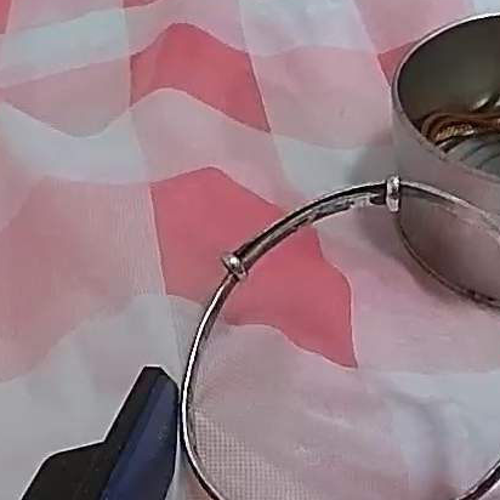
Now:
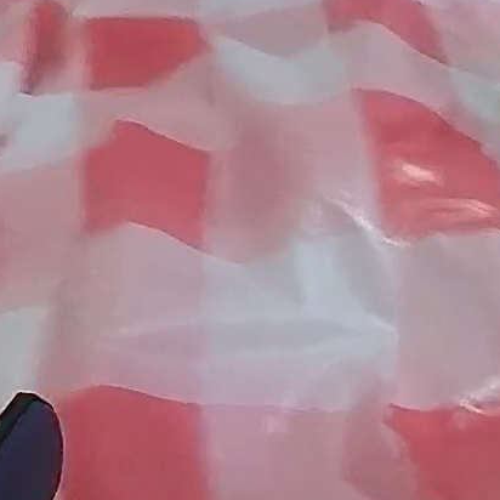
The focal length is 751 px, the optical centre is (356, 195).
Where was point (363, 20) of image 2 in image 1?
[167, 81]
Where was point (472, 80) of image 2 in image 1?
[301, 149]
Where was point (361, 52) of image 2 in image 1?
[158, 124]
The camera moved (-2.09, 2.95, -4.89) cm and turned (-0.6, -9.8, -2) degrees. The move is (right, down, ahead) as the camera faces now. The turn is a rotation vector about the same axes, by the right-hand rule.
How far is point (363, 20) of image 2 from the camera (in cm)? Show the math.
Same point in image 1: (167, 81)
Lens distortion: too large to triangulate
Estimated depth ~ 29.9 cm
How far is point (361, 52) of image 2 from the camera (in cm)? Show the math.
Same point in image 1: (158, 124)
Lens distortion: small
Without the rotation = (158, 124) rotated by (0.6, 9.8, 2) degrees = (293, 114)
Disparity in x = 293 - 361 = -68 px
Pixels from centre = 293 - 356 = -63 px
Depth = (focal length * move right - pixels from centre * move ahead) / disparity = (751 * (-2.09) - (-63) * (-4.89)) / (-68) = (-1569.59 - 308.07) / (-68) = -1877.66 / (-68) = 27.6 cm
